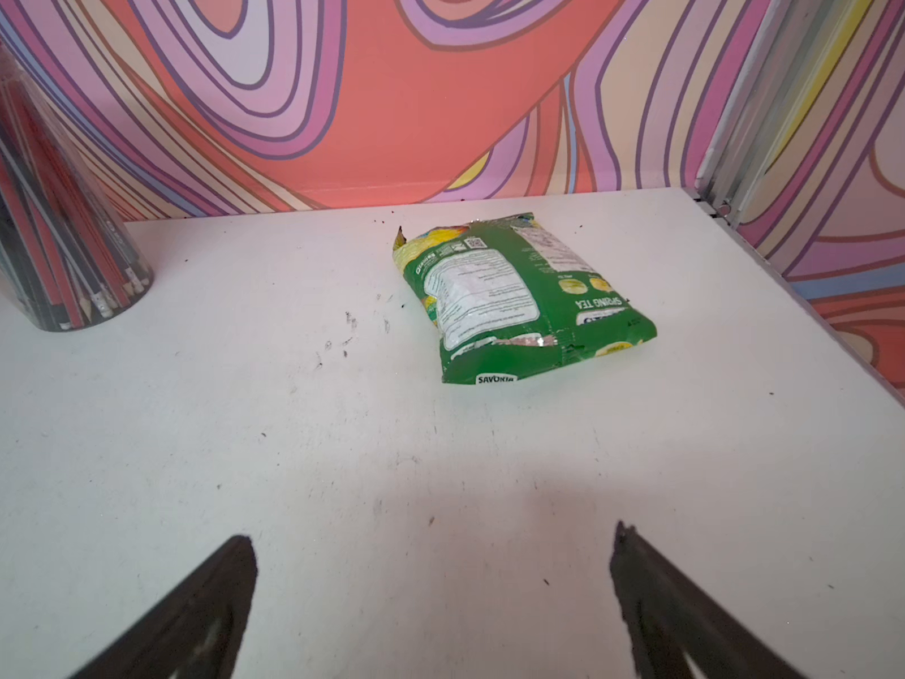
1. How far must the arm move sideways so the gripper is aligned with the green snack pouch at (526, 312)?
Right 5.7 centimeters
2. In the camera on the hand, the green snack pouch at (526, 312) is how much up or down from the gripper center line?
Up 0.5 centimeters
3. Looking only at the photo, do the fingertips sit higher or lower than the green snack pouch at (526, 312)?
Lower
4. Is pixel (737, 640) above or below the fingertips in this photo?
Below
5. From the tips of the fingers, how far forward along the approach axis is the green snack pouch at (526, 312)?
13.0 centimeters
